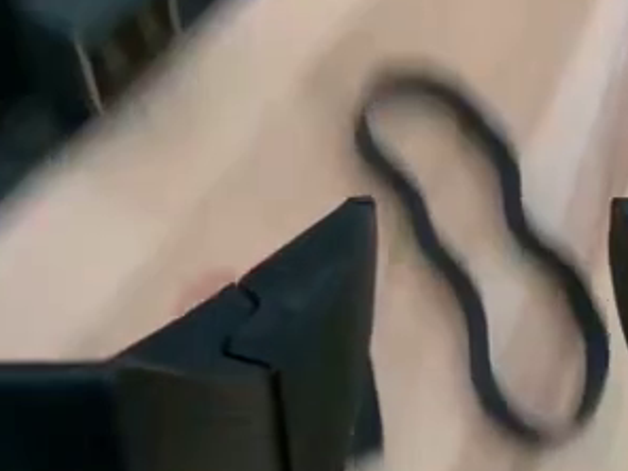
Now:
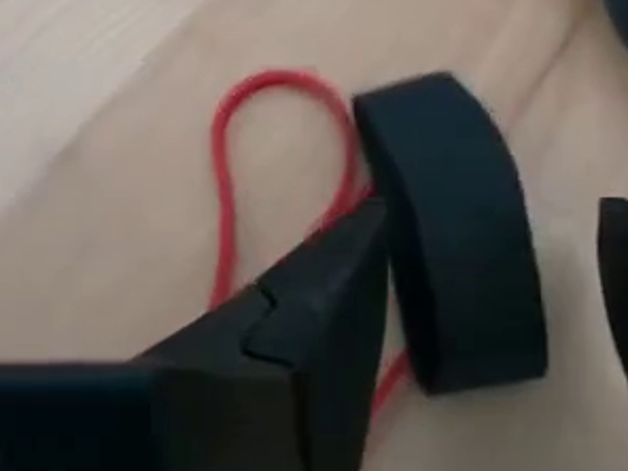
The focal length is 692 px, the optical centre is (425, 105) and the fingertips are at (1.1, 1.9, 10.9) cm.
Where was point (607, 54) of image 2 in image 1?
[414, 265]
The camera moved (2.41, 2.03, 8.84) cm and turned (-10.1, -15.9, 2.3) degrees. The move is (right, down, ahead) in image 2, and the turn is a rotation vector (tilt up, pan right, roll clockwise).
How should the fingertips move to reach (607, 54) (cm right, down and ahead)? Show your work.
Match in image 1: (414, 265)
Lens distortion: small
With the camera's turn undone = (414, 265) rotated by (10.1, 15.9, -2.3) degrees = (613, 139)
Parallax in y = 139 - 54 = 85 px
Pixels from centre = 139 - 105 = 34 px
Depth = (focal length * move down - pixels from centre * move ahead) / parallax = (692 * 2.03 - 34 * 8.84) / 85 = (1404.76 - 300.56) / 85 = 1104.2 / 85 = 13.0 cm
Right of the camera = (x - centre x) * depth / focal length = (607 - 425) * 13.0 / 692 = 3.4 cm
Down from the camera = (y - centre y) * depth / focal length = (54 - 105) * 13.0 / 692 = -1.0 cm
Offset = (right, down, depth) - fingertips = (3.4, -1.0, 13.0) - (1.1, 1.9, 10.9) = (2.3, -2.9, 2.1) cm
Between the fingers? no
